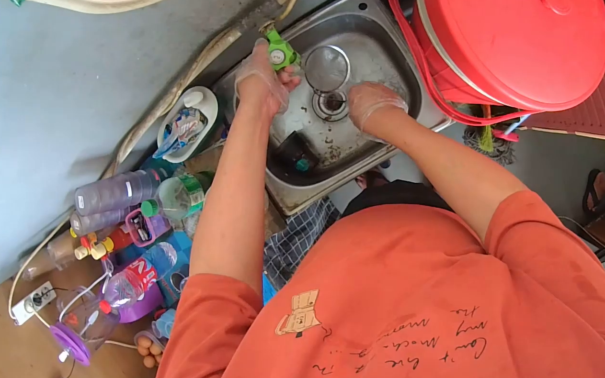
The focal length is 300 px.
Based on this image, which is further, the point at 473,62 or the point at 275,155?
the point at 275,155

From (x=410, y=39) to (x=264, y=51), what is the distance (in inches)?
12.11

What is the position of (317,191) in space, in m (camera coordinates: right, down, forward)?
(0.036, 0.006, 0.715)

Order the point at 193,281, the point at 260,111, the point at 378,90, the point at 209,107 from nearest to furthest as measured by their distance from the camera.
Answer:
the point at 193,281 < the point at 260,111 < the point at 378,90 < the point at 209,107

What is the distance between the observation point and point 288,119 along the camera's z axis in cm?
83.3

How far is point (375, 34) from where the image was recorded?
670 millimetres

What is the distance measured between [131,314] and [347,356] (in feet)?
2.771

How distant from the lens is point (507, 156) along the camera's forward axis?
3.902 feet

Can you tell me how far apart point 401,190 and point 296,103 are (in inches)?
17.58

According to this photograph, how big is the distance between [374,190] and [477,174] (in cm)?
25.6

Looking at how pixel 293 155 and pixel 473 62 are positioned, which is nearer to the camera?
pixel 473 62

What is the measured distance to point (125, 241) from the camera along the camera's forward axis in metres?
0.756

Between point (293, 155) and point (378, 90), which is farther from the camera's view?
point (293, 155)

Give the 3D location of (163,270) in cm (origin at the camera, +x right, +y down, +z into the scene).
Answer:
(-42.8, 23.0, 79.1)

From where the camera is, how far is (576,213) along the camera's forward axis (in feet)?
3.727

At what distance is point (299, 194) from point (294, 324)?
50.0cm

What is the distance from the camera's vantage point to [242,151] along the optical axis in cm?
38.7

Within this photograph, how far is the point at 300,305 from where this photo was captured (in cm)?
25.9

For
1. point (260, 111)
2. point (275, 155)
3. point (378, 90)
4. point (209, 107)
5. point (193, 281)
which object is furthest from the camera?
point (275, 155)

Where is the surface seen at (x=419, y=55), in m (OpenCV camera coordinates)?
(0.223, -0.276, 0.520)

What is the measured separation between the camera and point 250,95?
1.289 ft

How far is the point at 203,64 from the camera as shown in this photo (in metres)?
0.514

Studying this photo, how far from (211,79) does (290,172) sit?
1.035 feet
